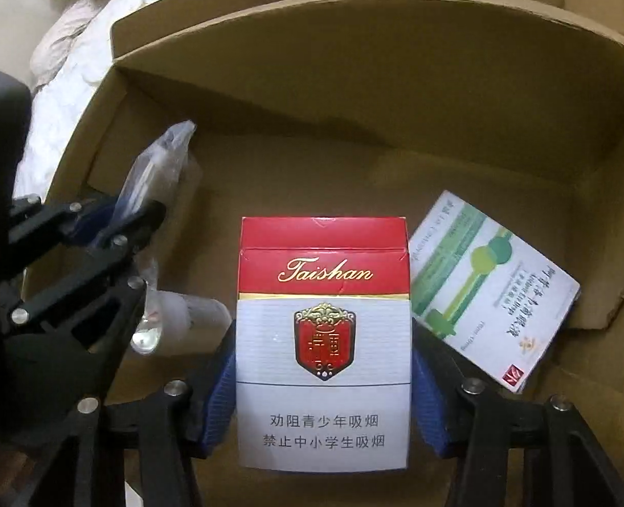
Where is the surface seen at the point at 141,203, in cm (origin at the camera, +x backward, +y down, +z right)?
(-12.9, -2.2, -7.9)

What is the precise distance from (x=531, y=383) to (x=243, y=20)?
209 millimetres

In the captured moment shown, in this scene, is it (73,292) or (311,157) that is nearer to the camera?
(73,292)

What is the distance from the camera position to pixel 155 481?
0.142 ft

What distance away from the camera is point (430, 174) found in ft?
0.50

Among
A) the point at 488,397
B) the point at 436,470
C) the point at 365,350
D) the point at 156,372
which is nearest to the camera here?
the point at 488,397

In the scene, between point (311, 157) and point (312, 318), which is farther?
point (311, 157)

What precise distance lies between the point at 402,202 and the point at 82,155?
0.19 m

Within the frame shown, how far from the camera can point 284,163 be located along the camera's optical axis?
0.18 metres

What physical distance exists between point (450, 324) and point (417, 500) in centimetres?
10.0

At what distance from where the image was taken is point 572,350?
9.8 centimetres

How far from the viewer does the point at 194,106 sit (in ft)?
0.57

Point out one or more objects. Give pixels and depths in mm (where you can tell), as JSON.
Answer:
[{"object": "clear plastic bag", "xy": [156, 162]}, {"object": "red-and-white cigarette pack", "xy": [324, 342], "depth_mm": 93}, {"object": "open cardboard box", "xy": [370, 70]}, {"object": "white bottle", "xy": [187, 311], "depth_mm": 147}, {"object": "green-and-white medicine box", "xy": [488, 290], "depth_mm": 124}]

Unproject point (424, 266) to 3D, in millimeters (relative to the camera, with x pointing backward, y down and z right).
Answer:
(-136, 6, 51)

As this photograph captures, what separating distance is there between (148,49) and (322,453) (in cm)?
19.3

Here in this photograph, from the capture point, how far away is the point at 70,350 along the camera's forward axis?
0.07m

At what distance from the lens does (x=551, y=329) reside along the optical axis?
11.0cm

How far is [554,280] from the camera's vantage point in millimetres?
114
